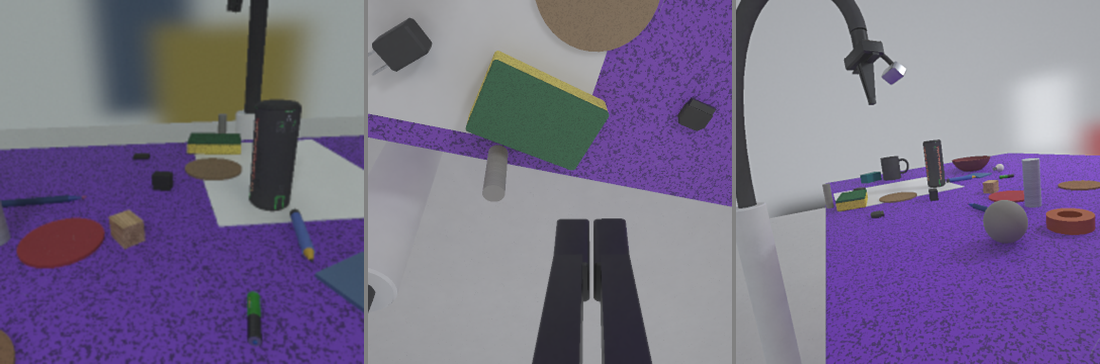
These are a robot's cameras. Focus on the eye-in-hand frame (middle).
The cylinder sideways from the fingers: how far?
From here, 8 cm left.

How deep is the plug seen at <401, 46> relative to the fingertips, in the gripper's pointing direction?
About 21 cm.

How far are you from the sponge? Measure from the fingertips.
That's about 23 cm.

